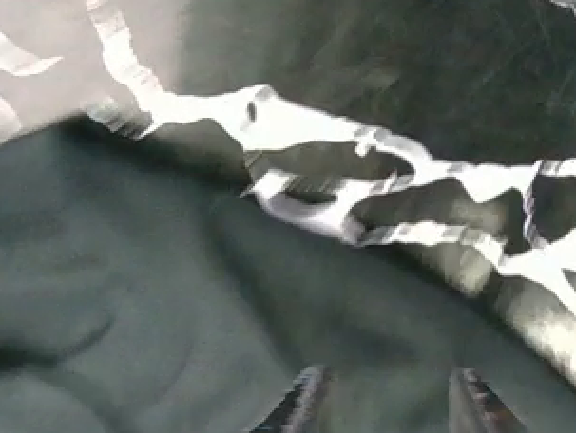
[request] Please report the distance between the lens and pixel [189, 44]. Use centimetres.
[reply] Pixel [189, 44] sits about 15.1 cm away.
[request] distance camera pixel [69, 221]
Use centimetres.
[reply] Depth: 17.6 cm.
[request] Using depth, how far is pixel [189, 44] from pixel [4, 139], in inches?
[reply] 2.2 in or so.
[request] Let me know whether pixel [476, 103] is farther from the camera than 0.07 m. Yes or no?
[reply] Yes.
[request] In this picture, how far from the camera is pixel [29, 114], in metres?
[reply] I'd say 0.176 m.
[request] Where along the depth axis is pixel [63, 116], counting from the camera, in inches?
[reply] Roughly 6.8 in from the viewpoint.
